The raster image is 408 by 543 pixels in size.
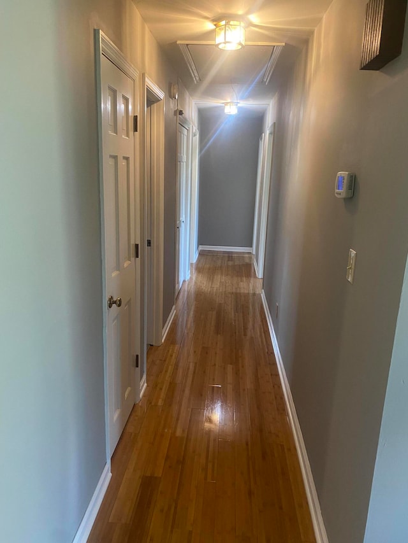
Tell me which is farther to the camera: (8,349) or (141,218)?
(141,218)

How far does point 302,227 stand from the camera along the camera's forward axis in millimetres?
2443

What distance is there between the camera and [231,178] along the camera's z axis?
7.30 meters

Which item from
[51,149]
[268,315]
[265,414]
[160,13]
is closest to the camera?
[51,149]

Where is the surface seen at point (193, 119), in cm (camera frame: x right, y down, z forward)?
(-14, -206, 518)

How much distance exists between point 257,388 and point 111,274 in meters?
1.54

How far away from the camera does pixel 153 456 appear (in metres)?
2.11

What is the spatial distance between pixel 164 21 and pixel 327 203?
146 cm

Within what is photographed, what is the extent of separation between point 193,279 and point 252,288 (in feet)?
2.97

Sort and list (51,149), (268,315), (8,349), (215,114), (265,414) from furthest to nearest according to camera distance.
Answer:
(215,114) > (268,315) > (265,414) > (51,149) > (8,349)

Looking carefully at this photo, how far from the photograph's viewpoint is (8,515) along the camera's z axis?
1.02m

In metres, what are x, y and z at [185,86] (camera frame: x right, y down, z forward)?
(-0.20, -1.96, 4.04)

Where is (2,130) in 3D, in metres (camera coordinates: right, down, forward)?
(-0.48, -0.34, 0.90)

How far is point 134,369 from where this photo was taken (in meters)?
2.47

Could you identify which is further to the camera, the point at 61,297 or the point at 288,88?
the point at 288,88

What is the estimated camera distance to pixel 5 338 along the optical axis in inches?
37.8

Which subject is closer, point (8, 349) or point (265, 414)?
point (8, 349)

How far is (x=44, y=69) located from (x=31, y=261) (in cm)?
56

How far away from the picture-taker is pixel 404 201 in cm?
101

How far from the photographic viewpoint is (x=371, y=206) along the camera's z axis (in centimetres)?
125

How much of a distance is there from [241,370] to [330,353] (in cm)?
152

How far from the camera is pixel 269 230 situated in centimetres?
448

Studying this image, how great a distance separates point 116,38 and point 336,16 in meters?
1.05
